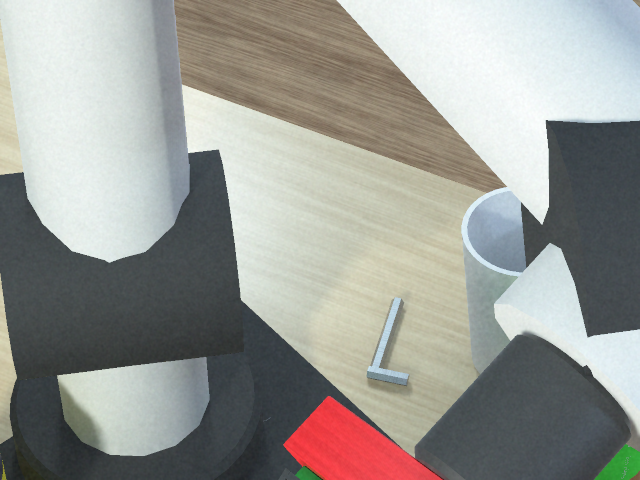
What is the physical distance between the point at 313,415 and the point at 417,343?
44.3 centimetres

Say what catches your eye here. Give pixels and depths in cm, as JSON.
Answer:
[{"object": "hex key", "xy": [384, 348], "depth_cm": 121.6}]

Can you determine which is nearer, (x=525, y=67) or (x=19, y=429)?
(x=525, y=67)

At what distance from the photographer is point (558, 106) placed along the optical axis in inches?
29.31

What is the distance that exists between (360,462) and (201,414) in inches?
15.45

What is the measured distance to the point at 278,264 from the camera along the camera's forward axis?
126.8 centimetres

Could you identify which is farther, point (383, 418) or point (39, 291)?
point (383, 418)

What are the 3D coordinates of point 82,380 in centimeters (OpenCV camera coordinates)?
(-12.1, 7.2, 109.4)

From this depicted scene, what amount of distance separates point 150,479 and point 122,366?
87 millimetres

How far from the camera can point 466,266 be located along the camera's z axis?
3.771ft

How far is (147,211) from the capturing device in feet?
3.333

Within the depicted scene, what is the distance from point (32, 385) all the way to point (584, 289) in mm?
514

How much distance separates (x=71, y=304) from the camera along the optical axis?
3.369 ft

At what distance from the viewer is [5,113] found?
4.446 feet

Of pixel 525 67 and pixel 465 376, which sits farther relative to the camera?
pixel 465 376

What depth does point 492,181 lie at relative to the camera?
7.122 feet

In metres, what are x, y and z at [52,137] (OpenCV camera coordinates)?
(-0.123, -0.047, 0.987)

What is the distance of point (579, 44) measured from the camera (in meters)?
0.746
